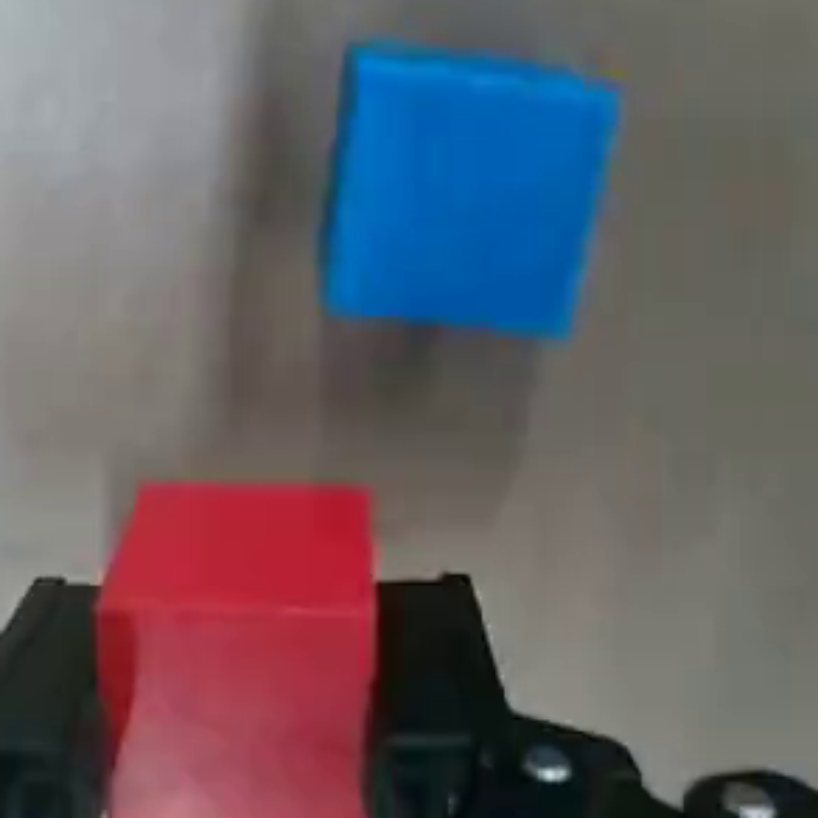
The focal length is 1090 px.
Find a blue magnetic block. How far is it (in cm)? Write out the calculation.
Pixel: (469, 189)
Edge pixels: (332, 176), (601, 209)
Apparent span = sqrt((601 - 332)**2 + (209 - 176)**2) = 271 px
Real span ~ 3.7 cm
Depth = focal length * real span / apparent span = 1090 * 3.7 / 271 = 14.9 cm
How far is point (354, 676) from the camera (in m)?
0.123
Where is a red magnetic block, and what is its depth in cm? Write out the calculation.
Pixel: (236, 654)
Edge pixels: (99, 663), (371, 663)
Apparent span = 371 - 99 = 272 px
Real span ~ 3.1 cm
Depth = focal length * real span / apparent span = 1090 * 3.1 / 272 = 12.4 cm
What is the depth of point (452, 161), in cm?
14.7
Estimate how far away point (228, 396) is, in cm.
19.2
